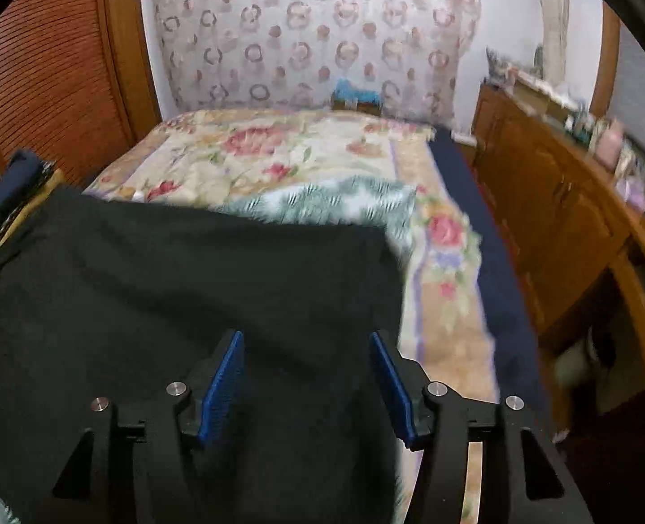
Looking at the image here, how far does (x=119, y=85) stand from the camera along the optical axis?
0.844 meters

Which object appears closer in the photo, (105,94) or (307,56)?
(105,94)

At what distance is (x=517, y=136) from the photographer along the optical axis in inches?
44.93

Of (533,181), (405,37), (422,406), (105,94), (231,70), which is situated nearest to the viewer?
(422,406)

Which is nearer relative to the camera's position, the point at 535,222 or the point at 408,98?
the point at 535,222

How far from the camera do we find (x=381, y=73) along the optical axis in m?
1.567

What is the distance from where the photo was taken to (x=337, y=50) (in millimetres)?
1482

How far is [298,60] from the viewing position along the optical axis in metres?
1.555

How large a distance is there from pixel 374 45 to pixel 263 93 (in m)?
0.865

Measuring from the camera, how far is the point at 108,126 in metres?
0.867

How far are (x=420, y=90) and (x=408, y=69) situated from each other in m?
0.168

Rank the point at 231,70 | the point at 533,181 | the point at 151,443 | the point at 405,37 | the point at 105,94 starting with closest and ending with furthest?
1. the point at 151,443
2. the point at 105,94
3. the point at 533,181
4. the point at 405,37
5. the point at 231,70

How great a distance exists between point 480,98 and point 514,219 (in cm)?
96.4

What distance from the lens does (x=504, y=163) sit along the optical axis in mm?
1317

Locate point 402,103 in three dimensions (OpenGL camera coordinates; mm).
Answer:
(570, 1106, -1699)

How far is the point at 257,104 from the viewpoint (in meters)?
1.814

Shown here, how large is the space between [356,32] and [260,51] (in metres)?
0.666

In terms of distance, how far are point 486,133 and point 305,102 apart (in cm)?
127.5

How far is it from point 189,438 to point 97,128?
1330 mm

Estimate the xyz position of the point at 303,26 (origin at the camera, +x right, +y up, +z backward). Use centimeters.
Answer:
(-9.8, 154.9, -136.7)

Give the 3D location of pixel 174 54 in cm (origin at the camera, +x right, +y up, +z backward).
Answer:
(-108.7, 158.3, -146.8)

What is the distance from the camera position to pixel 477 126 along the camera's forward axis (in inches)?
63.53

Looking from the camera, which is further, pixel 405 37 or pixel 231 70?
pixel 231 70
